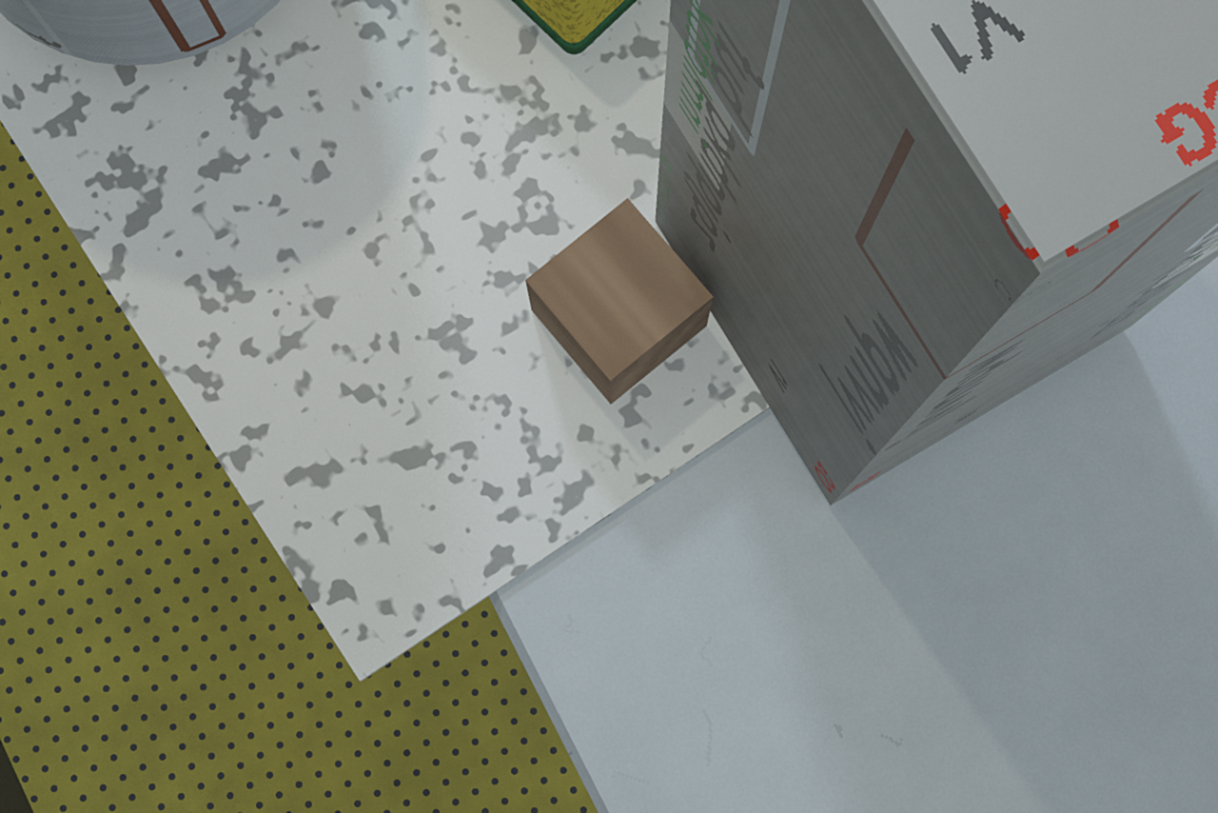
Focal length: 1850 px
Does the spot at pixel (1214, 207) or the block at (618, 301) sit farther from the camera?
The block at (618, 301) is further.

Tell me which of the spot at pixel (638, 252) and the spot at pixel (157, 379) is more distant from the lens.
The spot at pixel (157, 379), I'd say.

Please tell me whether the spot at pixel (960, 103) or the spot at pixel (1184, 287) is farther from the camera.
It would be the spot at pixel (1184, 287).

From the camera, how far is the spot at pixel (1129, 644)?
Roughly 385 millimetres.

